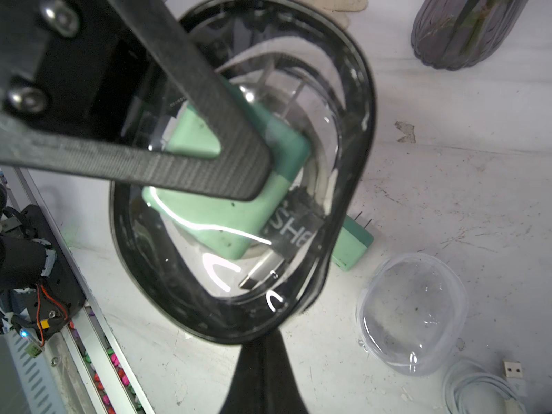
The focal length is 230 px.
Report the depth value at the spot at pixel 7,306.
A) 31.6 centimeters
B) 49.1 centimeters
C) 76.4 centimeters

A)

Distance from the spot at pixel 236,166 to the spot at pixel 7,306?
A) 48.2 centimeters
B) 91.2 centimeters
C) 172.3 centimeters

A)

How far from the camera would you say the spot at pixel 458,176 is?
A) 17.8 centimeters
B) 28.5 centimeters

B)

